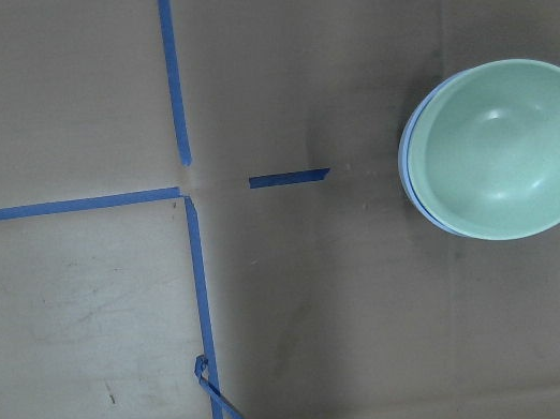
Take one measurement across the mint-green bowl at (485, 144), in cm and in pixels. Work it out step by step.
Actual span ≈ 13.5 cm
Edges: (483, 65), (483, 238)
Apparent span = 238 - 65 = 173 px
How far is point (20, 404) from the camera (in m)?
0.494
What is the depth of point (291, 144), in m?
0.449
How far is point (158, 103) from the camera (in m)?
0.441
